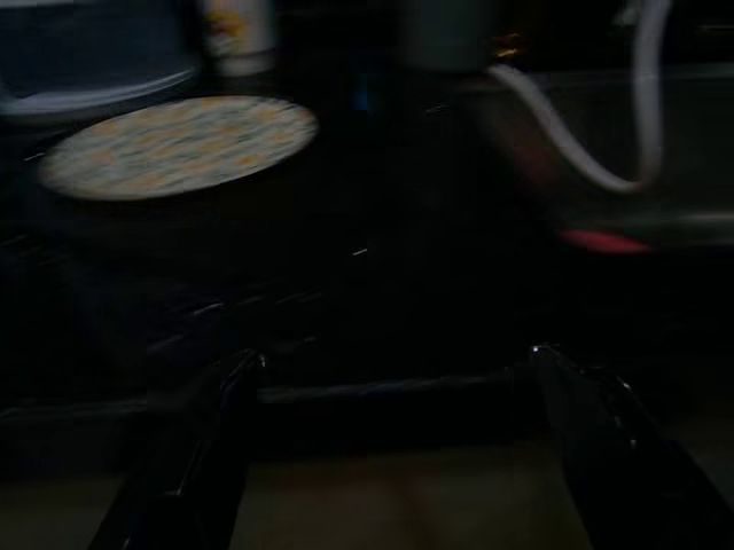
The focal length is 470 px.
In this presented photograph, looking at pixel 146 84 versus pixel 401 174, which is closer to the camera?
pixel 401 174

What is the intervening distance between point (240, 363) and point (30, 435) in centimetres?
12.7

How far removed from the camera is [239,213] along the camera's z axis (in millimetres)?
274

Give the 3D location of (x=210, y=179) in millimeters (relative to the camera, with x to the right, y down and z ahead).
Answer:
(-107, -63, 308)

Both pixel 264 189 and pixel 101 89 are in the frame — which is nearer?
pixel 264 189

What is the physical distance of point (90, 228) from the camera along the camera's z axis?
0.878 ft

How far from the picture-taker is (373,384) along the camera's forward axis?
0.17 metres

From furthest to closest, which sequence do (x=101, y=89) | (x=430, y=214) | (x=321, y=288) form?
(x=101, y=89)
(x=430, y=214)
(x=321, y=288)

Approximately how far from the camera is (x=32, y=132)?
1.343ft

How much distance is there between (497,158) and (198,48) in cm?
39.9

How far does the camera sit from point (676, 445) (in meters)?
0.07

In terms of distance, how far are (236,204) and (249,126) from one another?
0.13 metres

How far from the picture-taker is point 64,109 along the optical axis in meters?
0.43

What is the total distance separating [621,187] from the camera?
0.51m

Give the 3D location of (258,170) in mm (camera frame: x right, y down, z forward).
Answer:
(-76, -71, 316)

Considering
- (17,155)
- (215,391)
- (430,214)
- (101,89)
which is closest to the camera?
(215,391)

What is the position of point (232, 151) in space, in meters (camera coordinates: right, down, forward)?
(-0.103, -0.092, 0.345)

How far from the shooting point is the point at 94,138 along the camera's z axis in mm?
378

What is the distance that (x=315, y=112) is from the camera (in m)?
0.42

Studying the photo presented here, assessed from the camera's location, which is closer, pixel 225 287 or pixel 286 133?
pixel 225 287

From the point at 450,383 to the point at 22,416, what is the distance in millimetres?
156

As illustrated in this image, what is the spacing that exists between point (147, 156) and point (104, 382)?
22.5 centimetres

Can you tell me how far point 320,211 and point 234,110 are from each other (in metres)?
0.20
